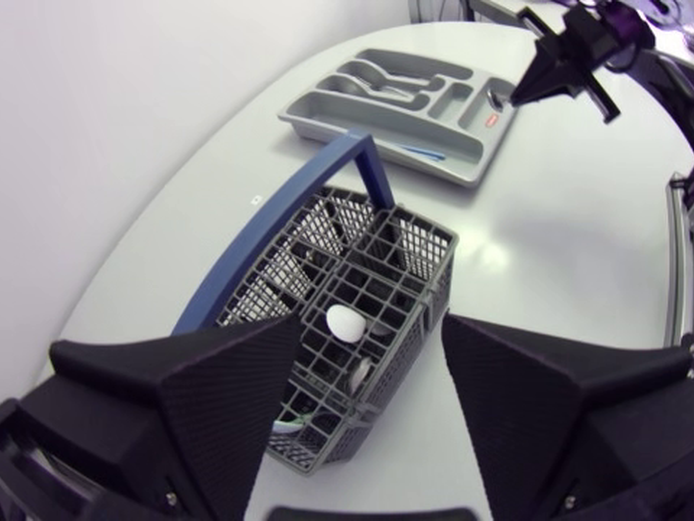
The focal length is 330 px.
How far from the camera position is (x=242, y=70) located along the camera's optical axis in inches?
25.80

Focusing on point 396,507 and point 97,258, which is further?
point 97,258

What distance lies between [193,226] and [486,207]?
0.461 m

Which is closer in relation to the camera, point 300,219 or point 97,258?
point 300,219

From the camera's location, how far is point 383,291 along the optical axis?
0.810 ft

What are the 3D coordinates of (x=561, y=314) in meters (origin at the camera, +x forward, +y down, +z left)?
(0.304, 0.065, -0.235)

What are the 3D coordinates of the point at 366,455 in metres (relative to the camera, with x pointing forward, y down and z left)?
(0.286, 0.195, -0.016)

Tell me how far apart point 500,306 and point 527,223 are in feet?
0.399

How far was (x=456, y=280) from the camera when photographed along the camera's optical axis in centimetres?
36.0

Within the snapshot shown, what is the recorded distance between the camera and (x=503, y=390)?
6.4 centimetres

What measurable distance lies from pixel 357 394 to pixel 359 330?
0.045 m

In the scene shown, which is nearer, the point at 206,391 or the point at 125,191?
the point at 206,391

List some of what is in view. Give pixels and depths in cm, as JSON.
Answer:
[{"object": "white-ended utensil", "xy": [343, 322], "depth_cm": 20.5}, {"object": "basket", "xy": [385, 248], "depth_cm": 26.4}]

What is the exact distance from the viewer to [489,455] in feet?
0.231

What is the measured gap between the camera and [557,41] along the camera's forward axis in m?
0.234

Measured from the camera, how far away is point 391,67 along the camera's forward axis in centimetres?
60.5

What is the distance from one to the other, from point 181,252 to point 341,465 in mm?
397

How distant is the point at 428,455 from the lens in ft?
0.892
